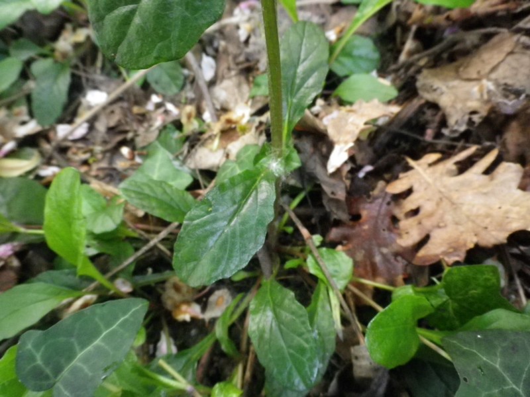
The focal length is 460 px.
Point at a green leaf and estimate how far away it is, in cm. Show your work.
Position in the image: (69, 223)
Opposite edges: (57, 175), (82, 274)
Size in the image = sqrt((82 - 57)^2 + (274 - 175)^2) = 102 px
True size: about 4.6 cm
Depth = focal length * true size / size in the image = 460 * 4.6 / 102 = 20.7 cm
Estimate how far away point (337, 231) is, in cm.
23.3
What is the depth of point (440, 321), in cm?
20.0
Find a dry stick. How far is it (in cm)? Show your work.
Position in the image: (326, 272)
Opposite edges: (285, 205), (364, 343)
Size in the image = sqrt((364 - 285)^2 + (343 - 205)^2) = 159 px
True size: about 7.0 cm
Depth = focal length * true size / size in the image = 460 * 7.0 / 159 = 20.3 cm
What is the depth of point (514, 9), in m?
0.257
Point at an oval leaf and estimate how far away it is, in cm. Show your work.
Position in the image: (224, 229)
Opposite edges: (183, 280), (269, 172)
Size in the image = sqrt((269 - 183)^2 + (280 - 172)^2) = 138 px
True size: about 5.4 cm
Depth = focal length * true size / size in the image = 460 * 5.4 / 138 = 18.0 cm
